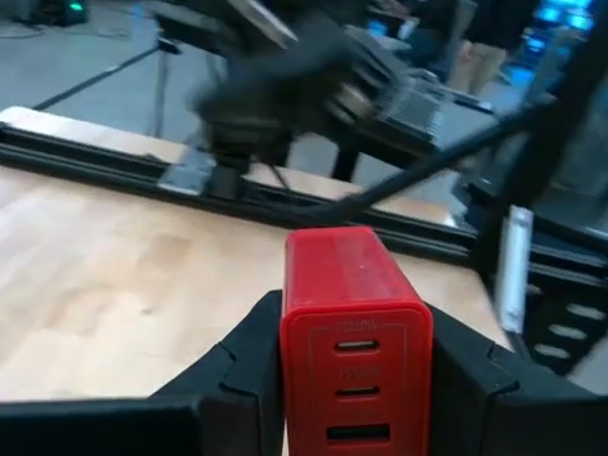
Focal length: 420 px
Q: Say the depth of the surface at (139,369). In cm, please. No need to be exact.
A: Its depth is about 34 centimeters.
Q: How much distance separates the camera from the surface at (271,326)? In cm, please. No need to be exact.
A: Looks like 8 centimeters.
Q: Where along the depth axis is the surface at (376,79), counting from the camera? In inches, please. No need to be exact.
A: The camera is 8 inches from the surface at (376,79).
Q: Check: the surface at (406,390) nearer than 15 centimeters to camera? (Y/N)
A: Y
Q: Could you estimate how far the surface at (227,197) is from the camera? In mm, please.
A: Approximately 554 millimeters.
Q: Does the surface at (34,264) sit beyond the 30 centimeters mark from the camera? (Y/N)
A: Y
